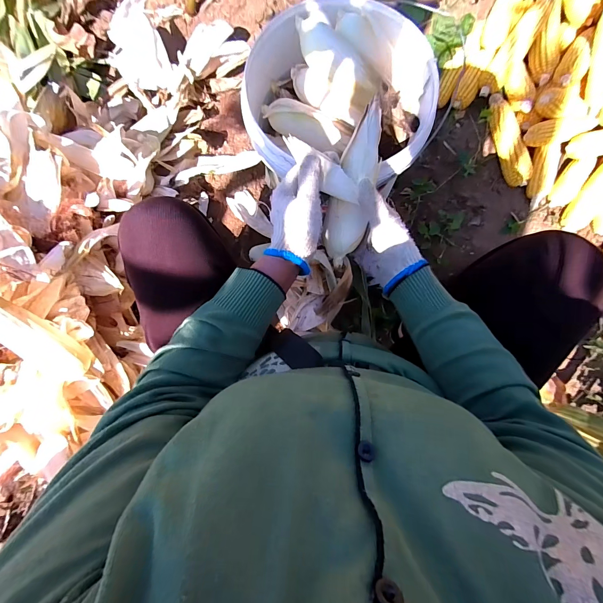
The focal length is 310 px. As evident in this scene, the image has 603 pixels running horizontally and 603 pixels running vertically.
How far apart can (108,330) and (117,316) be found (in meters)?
0.039

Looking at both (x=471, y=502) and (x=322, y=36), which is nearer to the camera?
(x=471, y=502)

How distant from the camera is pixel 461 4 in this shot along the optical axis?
0.784m

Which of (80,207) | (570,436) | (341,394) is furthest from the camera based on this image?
(80,207)

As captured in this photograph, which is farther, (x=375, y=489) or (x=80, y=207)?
(x=80, y=207)

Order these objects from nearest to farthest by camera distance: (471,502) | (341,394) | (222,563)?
(222,563)
(471,502)
(341,394)

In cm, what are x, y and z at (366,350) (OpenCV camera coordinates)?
(7.4, 5.5, 35.1)

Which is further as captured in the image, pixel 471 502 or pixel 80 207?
pixel 80 207

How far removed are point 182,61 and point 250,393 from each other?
0.803 m

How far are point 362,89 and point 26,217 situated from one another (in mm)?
605

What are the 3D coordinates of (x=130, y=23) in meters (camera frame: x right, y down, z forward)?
(-0.407, -0.660, 0.733)

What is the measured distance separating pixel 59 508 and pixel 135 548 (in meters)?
0.079

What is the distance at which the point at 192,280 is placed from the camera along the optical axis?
14.43 inches

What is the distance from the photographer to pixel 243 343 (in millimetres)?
355

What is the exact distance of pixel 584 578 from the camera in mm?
148

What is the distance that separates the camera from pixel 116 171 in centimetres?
62.8

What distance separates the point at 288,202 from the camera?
1.186 feet

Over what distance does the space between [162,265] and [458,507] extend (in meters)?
0.336

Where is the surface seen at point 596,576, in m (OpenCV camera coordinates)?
(0.142, 0.132, 0.148)

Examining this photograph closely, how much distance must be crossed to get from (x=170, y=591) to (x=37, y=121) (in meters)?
0.755

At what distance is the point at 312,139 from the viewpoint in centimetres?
56.8

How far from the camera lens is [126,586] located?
13.1 centimetres

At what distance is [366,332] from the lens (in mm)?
772
